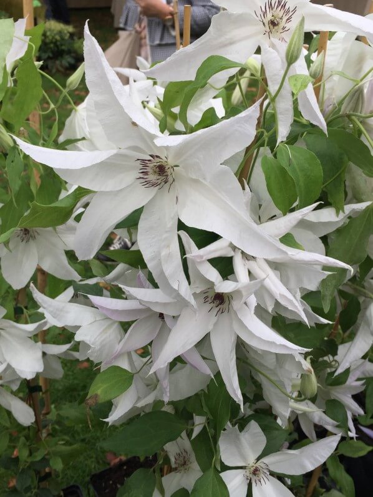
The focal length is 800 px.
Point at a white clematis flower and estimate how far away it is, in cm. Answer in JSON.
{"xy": [155, 178], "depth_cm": 51.6}
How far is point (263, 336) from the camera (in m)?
0.492
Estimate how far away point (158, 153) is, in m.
0.507
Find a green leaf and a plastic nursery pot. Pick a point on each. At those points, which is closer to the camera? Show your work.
Green leaf: pixel (146, 434), depth ~ 61.1 cm
Plastic nursery pot: pixel (117, 476), depth ~ 99.9 cm
Comparison: 61.1 < 99.9
Closer: green leaf
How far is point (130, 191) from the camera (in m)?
0.518
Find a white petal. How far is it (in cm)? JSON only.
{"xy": [163, 244], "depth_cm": 49.9}
